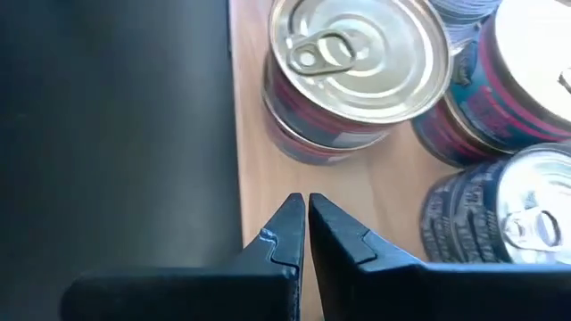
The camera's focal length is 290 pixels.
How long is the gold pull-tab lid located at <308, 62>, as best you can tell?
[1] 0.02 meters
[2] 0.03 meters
2
